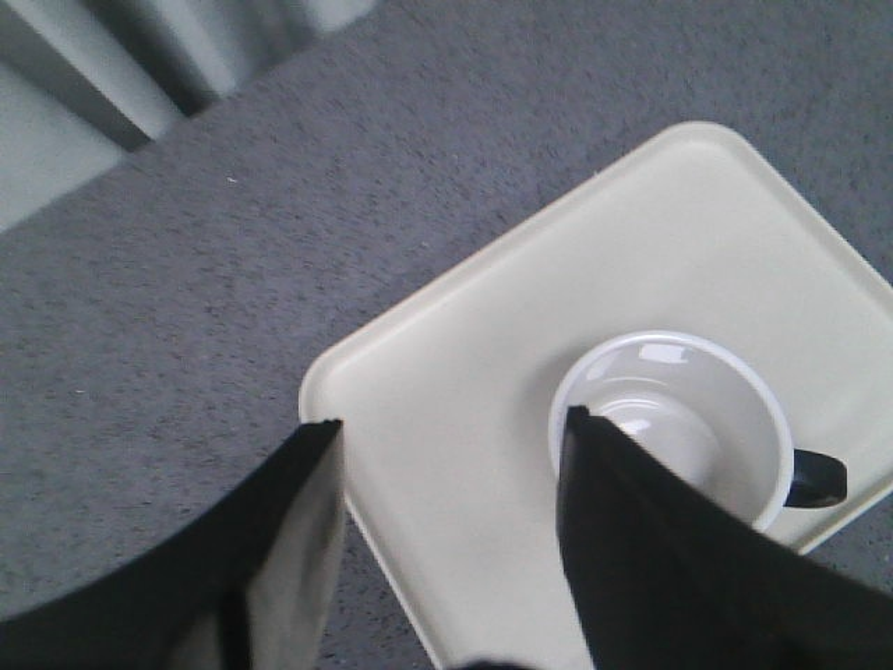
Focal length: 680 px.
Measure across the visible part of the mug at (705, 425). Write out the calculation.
True span ~ 13.0 cm
Opposite edges: (560, 384), (844, 466)
Span in pixels = sqrt((844 - 560)**2 + (466 - 384)**2) = 296 px
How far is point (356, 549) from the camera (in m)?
0.363
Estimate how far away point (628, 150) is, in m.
0.427
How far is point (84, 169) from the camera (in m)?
0.465
